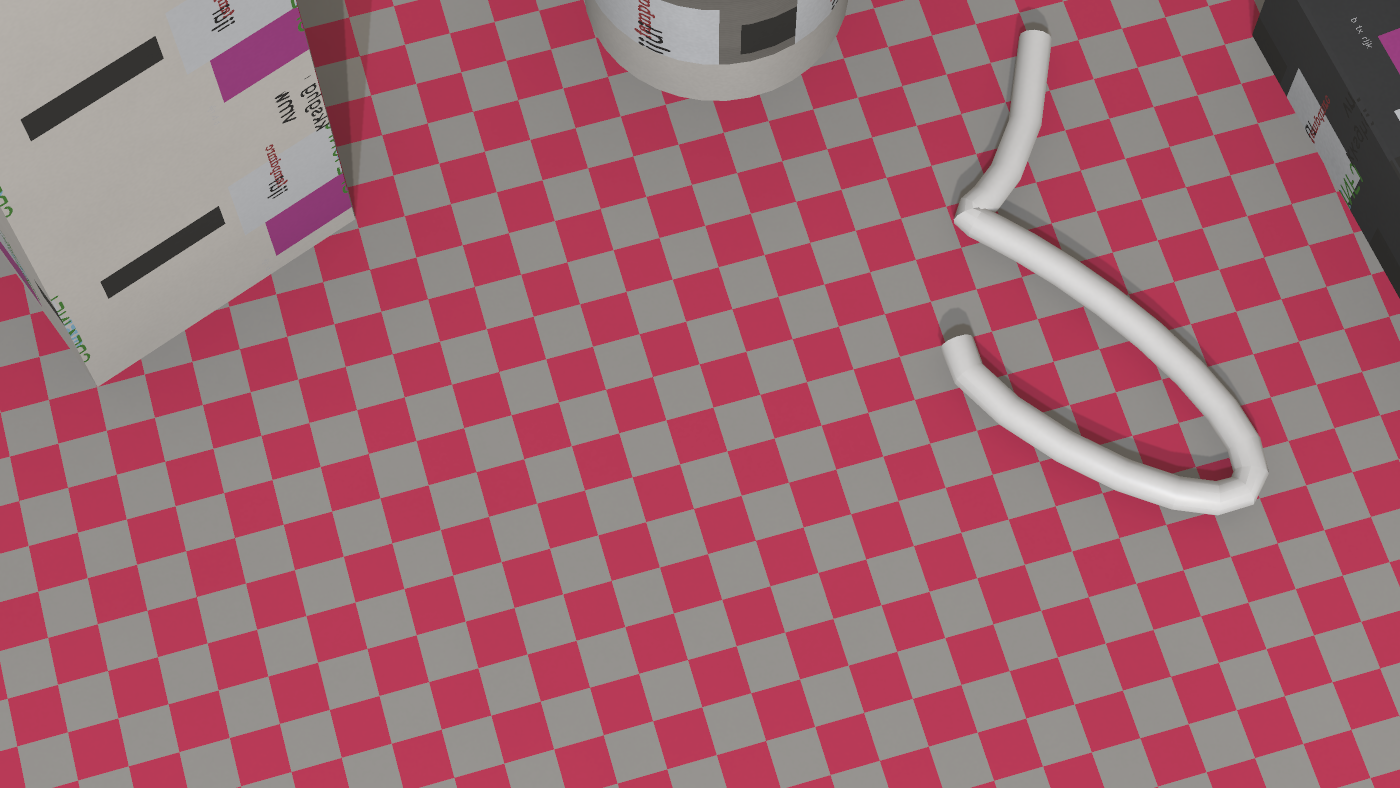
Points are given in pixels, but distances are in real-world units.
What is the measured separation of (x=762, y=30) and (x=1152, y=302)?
93 millimetres

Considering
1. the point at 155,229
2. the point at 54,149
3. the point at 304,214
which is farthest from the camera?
the point at 304,214

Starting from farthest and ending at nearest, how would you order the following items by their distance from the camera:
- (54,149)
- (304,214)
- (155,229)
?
(304,214)
(155,229)
(54,149)

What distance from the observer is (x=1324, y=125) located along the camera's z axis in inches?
21.06

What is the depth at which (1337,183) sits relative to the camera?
53.9 centimetres

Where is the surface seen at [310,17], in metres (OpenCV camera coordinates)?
(-0.080, -0.077, 0.556)

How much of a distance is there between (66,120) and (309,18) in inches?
4.68

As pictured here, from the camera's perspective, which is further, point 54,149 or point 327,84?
point 327,84

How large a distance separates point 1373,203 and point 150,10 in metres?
0.238

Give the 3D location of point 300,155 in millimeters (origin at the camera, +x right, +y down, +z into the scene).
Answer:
(-74, -44, 503)

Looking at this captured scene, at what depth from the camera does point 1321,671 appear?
0.503 metres

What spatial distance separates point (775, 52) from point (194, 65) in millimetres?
128

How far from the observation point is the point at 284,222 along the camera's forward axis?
1.706 feet

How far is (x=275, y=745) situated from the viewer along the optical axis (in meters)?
0.498

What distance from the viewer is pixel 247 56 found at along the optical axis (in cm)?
46.4

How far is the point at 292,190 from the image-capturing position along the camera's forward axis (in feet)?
1.679

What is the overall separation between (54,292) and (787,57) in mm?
152

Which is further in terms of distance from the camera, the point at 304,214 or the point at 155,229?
the point at 304,214

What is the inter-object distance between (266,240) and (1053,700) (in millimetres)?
173

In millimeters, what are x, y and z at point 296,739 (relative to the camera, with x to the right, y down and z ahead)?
(-74, 63, 498)

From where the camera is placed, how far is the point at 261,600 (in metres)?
0.509

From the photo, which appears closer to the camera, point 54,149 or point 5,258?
point 54,149

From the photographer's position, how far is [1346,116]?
0.523 meters
